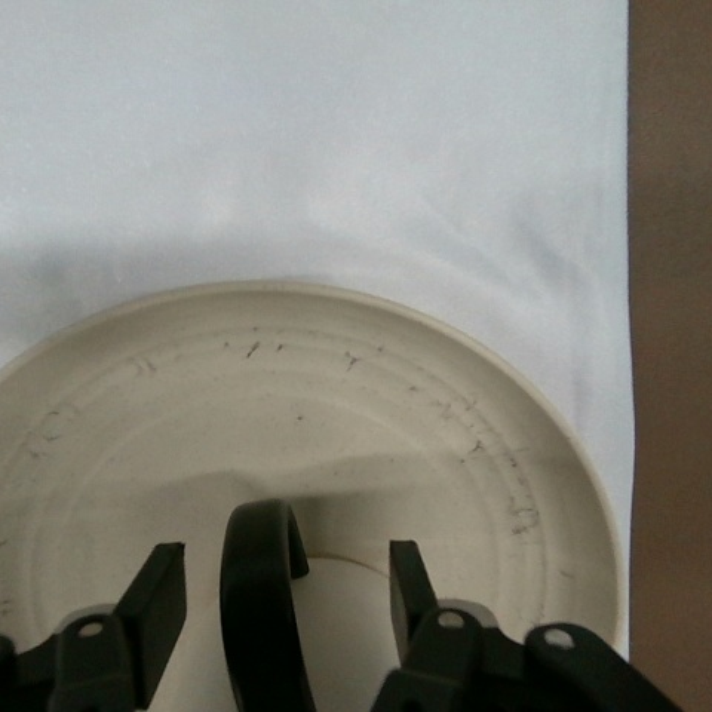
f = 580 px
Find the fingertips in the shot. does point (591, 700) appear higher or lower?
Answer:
lower
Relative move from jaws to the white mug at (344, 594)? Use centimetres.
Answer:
right: 1.7, then down: 1.4, then forward: 1.0
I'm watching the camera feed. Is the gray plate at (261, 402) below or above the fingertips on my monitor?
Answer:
above
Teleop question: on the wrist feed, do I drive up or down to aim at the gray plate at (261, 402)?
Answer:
up
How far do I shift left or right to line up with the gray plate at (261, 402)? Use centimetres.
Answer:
left: 0.9
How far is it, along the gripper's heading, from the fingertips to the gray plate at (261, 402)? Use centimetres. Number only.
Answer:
2.5
